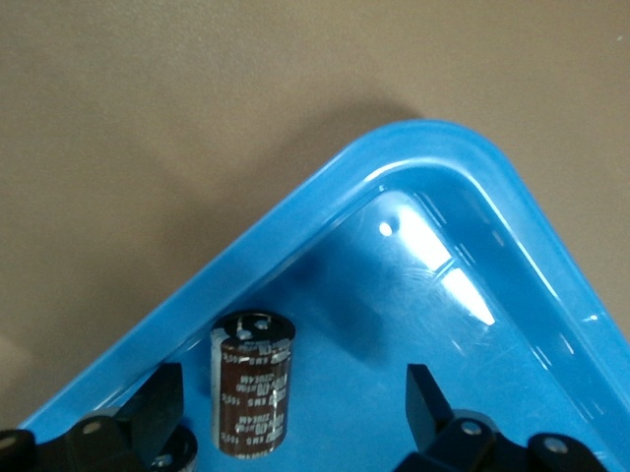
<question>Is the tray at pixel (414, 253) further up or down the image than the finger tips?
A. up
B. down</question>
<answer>A</answer>
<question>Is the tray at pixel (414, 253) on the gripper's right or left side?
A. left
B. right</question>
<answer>B</answer>
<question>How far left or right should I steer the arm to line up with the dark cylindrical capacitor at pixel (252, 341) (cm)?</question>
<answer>1.2 cm left</answer>
